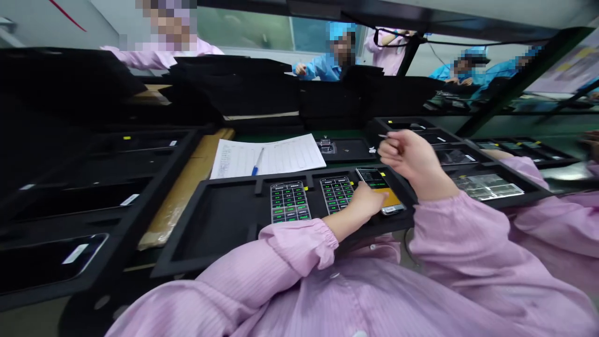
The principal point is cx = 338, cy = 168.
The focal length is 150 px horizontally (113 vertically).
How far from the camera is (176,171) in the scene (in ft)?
1.179

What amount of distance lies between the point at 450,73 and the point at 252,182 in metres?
2.009

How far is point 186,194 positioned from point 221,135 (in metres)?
0.296

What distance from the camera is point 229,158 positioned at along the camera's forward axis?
43.6 cm

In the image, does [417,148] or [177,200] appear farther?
[177,200]

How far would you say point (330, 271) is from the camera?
27.8 centimetres

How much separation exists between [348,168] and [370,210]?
20.3cm

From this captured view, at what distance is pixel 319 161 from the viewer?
0.431m

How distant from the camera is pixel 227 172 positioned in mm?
402

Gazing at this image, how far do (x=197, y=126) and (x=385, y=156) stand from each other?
0.581m

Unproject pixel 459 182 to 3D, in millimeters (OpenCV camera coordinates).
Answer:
(280, 42, 343)

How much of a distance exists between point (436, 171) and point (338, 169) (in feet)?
0.792

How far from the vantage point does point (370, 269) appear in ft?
0.873

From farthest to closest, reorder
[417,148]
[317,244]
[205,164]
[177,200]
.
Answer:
[205,164] → [177,200] → [417,148] → [317,244]

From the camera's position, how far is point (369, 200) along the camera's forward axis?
0.244 meters

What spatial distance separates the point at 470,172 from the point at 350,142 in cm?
37.2

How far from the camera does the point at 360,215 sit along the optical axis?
0.223 metres

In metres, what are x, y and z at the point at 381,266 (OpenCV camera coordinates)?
(0.078, 0.235, 0.269)

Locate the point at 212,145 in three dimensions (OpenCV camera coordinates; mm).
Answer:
(-396, -97, 468)

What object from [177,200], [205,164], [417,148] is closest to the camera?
[417,148]

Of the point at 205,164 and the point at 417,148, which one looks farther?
the point at 205,164

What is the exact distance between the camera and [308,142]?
498 mm
